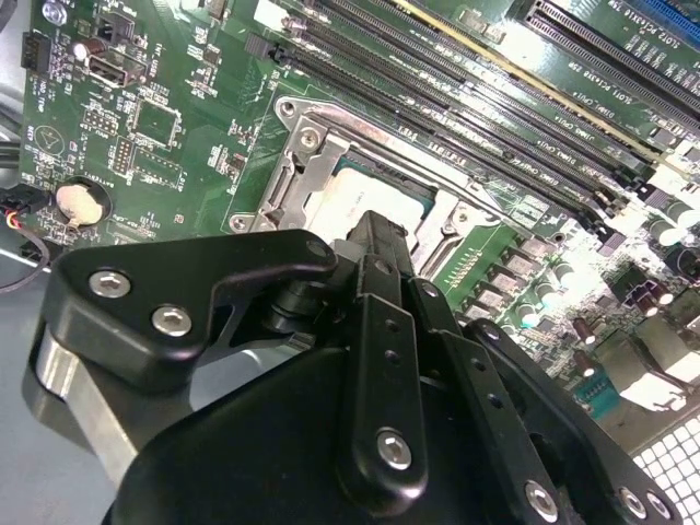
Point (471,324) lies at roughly 12.0cm from the camera.
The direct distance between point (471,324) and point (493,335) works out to 0.7cm.
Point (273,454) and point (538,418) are 6.6cm apart.
